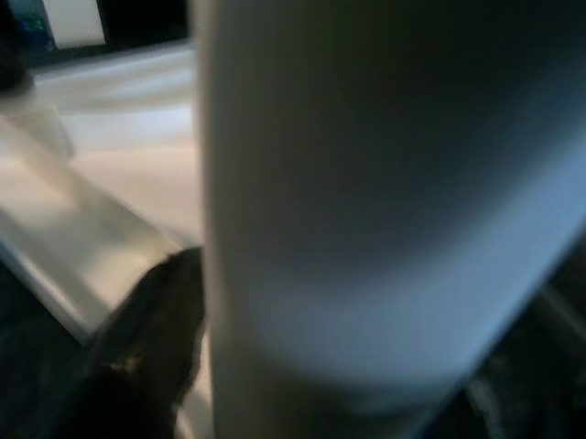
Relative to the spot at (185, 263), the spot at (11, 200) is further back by fourteen centimetres.
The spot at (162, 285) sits six centimetres from the camera.
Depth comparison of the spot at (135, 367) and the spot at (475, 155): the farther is the spot at (135, 367).
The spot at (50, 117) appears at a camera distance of twenty-six centimetres.
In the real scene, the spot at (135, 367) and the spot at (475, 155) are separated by six centimetres, point to point.
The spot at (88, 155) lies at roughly twenty-five centimetres from the camera.
